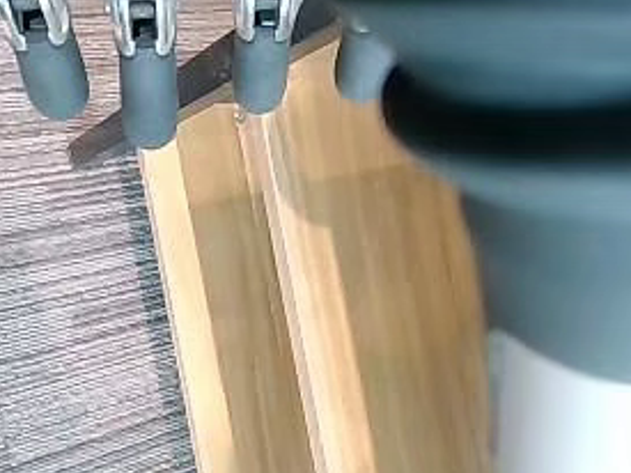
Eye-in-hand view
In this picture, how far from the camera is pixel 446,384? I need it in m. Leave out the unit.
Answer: 0.398
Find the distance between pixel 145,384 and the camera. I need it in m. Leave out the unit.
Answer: 0.582
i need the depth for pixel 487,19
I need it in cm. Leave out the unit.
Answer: 4.8
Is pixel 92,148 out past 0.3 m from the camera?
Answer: Yep.
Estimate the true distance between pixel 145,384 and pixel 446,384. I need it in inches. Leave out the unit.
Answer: 11.3
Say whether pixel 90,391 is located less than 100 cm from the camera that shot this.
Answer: Yep.
